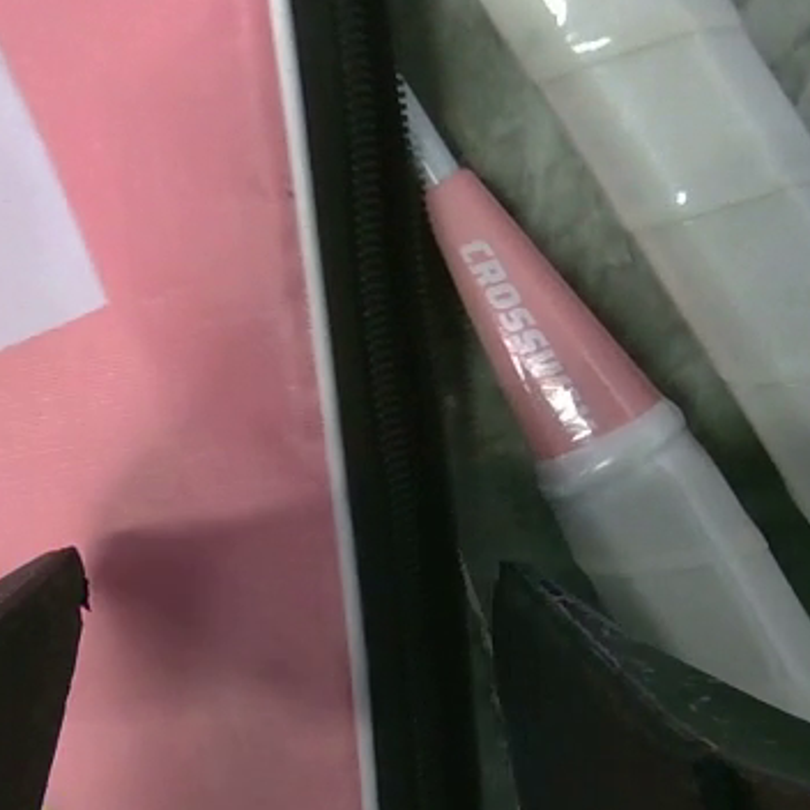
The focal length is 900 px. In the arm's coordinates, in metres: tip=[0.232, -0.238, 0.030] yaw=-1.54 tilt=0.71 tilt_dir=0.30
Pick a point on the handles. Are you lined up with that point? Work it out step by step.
Handles: pixel (739, 256)
Going straight down, the gripper lands at: (285, 577)
Offset right in the picture ≈ 0.064 m
Offset up in the picture ≈ 0.051 m
Picture right, in the arm's axes = (cos(yaw), sin(yaw)) = (cos(-1.54), sin(-1.54)) = (0.031, -1.000)
Picture up, in the arm's axes = (-sin(yaw), cos(yaw)) = (1.000, 0.031)
Move = offset right × picture right + offset up × picture up = 0.064 × (0.031, -1.000) + 0.051 × (1.000, 0.031) = (0.053, -0.062) m
Goal = tip + move = (0.232, -0.238) + (0.053, -0.062) = (0.285, -0.300) m
Distance to move = √(0.053² + (-0.062)²) = 0.082 m
Lined up (within 0.02 m)? 0.082 ≥ 0.02, so no
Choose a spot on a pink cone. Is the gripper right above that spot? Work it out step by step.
Pink cone: pixel (541, 362)
Going straight down, the gripper lands at: (285, 577)
Offset right in the picture ≈ 0.039 m
Offset up in the picture ≈ 0.037 m
Picture right, in the arm's axes = (cos(yaw), sin(yaw)) = (cos(-1.54), sin(-1.54)) = (0.031, -1.000)
Picture up, in the arm's axes = (-sin(yaw), cos(yaw)) = (1.000, 0.031)
Move = offset right × picture right + offset up × picture up = 0.039 × (0.031, -1.000) + 0.037 × (1.000, 0.031) = (0.038, -0.038) m
Goal = tip + move = (0.232, -0.238) + (0.038, -0.038) = (0.270, -0.276) m
Distance to move = √(0.038² + (-0.038)²) = 0.054 m
Lined up (within 0.02 m)? 0.054 ≥ 0.02, so no
